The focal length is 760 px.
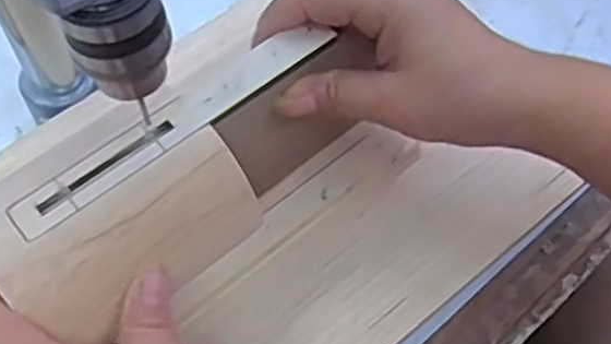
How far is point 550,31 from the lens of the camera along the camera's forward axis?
1.539ft

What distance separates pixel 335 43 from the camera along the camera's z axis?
0.332 meters

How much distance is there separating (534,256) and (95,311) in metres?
0.246

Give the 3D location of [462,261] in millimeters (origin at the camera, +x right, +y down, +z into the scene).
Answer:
(74, 42, 359)

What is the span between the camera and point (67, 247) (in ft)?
0.894

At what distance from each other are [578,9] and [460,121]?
0.732ft

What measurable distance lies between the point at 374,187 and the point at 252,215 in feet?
0.275

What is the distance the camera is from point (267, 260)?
0.352 meters

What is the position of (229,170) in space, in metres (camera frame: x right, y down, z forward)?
(-0.030, 0.000, 0.301)

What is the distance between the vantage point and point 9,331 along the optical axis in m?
0.263

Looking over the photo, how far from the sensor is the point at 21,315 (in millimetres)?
266

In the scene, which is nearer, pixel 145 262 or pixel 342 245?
pixel 145 262

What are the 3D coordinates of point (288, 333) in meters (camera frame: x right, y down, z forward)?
(-0.008, 0.073, 0.341)

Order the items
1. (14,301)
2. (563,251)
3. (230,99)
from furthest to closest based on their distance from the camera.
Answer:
(563,251)
(230,99)
(14,301)

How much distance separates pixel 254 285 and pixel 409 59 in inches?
4.89

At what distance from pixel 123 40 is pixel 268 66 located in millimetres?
90

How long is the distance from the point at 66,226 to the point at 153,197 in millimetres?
34

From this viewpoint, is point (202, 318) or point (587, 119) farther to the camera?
point (202, 318)

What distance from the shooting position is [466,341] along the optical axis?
0.390 meters

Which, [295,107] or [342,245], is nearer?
[295,107]

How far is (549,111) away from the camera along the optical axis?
29.3 cm

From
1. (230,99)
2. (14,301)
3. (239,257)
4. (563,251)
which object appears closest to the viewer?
(14,301)

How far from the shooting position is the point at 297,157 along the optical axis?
1.262 ft
